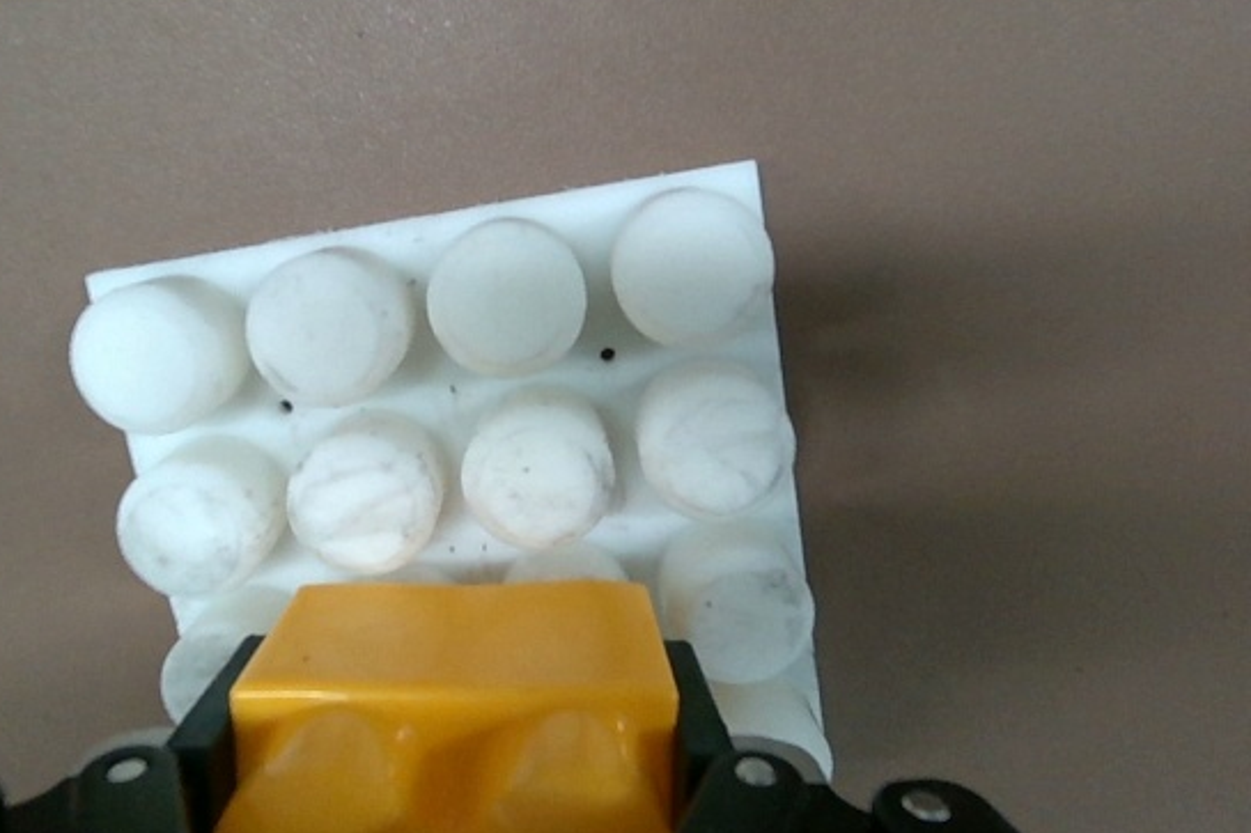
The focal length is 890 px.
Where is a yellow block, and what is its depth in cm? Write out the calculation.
Pixel: (455, 712)
Endpoints: (235, 732), (675, 732)
Apparent span = 675 - 235 = 440 px
Physical span: about 5.8 cm
Depth = focal length * physical span / apparent span = 890 * 5.8 / 440 = 11.7 cm
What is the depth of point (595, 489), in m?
0.14
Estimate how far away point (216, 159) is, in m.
0.16
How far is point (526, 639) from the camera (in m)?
0.12
